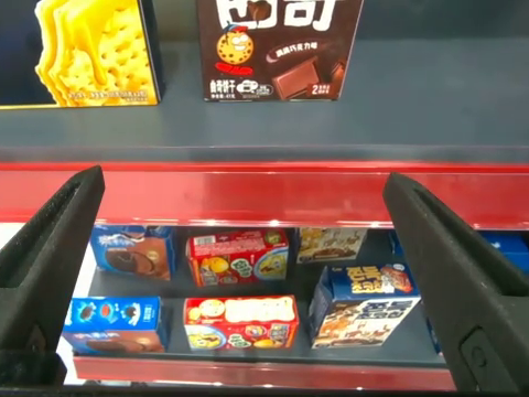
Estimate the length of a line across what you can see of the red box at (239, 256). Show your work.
Actual size ≈ 13.8 cm
Endpoints: (189, 261), (288, 253)
Size in pixels = √((288 - 189)² + (261 - 253)²) = 99 px
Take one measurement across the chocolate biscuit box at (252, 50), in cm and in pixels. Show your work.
Actual size ≈ 8.4 cm
Endpoints: (201, 50), (349, 50)
Size in pixels = 349 - 201 = 148 px
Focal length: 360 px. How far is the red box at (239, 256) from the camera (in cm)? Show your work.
Distance from the camera = focal length × actual size / size in pixels = 360 × 13.8 / 99 = 50.2 cm
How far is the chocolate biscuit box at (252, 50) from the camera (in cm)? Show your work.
Distance from the camera = focal length × actual size / size in pixels = 360 × 8.4 / 148 = 20.4 cm
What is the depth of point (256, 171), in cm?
19.7
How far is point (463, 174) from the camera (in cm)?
19.0
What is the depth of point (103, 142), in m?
0.214
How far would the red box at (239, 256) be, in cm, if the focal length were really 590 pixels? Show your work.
Distance from the camera = focal length × actual size / size in pixels = 590 × 13.8 / 99 = 82.2 cm
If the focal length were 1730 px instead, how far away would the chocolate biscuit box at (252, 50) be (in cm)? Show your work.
Distance from the camera = focal length × actual size / size in pixels = 1730 × 8.4 / 148 = 98.2 cm
